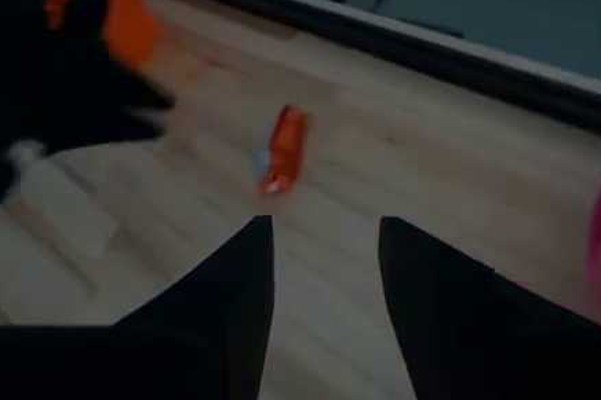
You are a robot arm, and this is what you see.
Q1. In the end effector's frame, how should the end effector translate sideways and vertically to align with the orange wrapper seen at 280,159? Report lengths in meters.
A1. 0.02 m left and 0.08 m down

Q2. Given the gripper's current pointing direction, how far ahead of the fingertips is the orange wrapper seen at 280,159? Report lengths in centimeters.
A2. 26 cm

